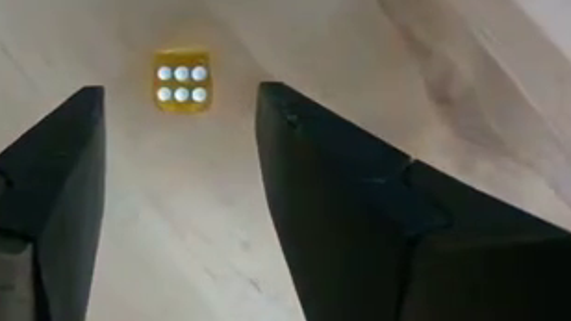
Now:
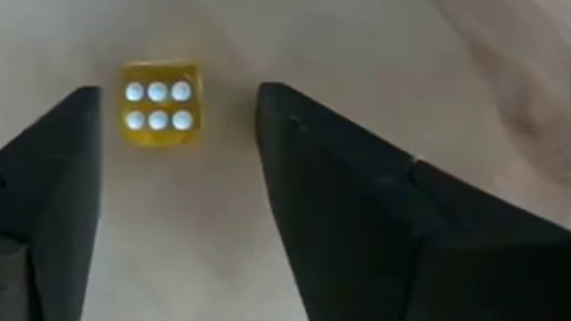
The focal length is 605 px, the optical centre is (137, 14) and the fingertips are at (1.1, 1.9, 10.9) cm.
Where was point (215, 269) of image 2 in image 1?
[221, 201]
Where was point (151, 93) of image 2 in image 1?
[176, 74]
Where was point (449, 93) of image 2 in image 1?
[391, 76]
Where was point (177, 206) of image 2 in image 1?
[193, 157]
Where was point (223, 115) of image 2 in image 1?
[229, 92]
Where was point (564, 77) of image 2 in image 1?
[474, 65]
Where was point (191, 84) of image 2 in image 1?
[206, 68]
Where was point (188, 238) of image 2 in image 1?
[201, 180]
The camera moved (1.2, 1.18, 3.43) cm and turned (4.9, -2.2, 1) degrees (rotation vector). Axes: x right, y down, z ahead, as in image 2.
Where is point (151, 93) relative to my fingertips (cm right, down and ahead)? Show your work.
Same point in image 1: (176, 74)
Lens distortion: small
With the camera's turn undone = (176, 74) rotated by (-4.9, 2.2, -1) degrees = (202, 126)
Parallax in x = 202 - 151 = 51 px
Pixels from centre = 202 - 137 = 65 px
Depth = (focal length * move right - pixels from centre * move ahead) / parallax = (605 * 1.2 - 65 * 3.43) / 51 = (726 - 222.95) / 51 = 503.05 / 51 = 9.9 cm
Right of the camera = (x - centre x) * depth / focal length = (151 - 137) * 9.9 / 605 = 0.2 cm
Down from the camera = (y - centre y) * depth / focal length = (93 - 14) * 9.9 / 605 = 1.3 cm
From the fingertips = (right, down, depth) - fingertips = (0.2, 1.3, 9.9) - (1.1, 1.9, 10.9) = (-0.9, -0.6, -1.0) cm
Between the fingers? yes
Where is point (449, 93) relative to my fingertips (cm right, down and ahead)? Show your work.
Same point in image 1: (391, 76)
Lens distortion: small
With the camera's turn undone = (391, 76) rotated by (-4.9, 2.2, -1) degrees = (424, 126)
Parallax in y = 126 - 93 = 33 px
Pixels from centre = 126 - 14 = 112 px
Depth = (focal length * move down - pixels from centre * move ahead) / parallax = (605 * 1.18 - 112 * 3.43) / 33 = (713.9 - 384.16) / 33 = 329.74 / 33 = 10.0 cm
Right of the camera = (x - centre x) * depth / focal length = (449 - 137) * 10.0 / 605 = 5.2 cm
Down from the camera = (y - centre y) * depth / focal length = (93 - 14) * 10.0 / 605 = 1.3 cm
From the fingertips = (right, down, depth) - fingertips = (5.2, 1.3, 10.0) - (1.1, 1.9, 10.9) = (4.1, -0.6, -0.9) cm
Between the fingers? maybe
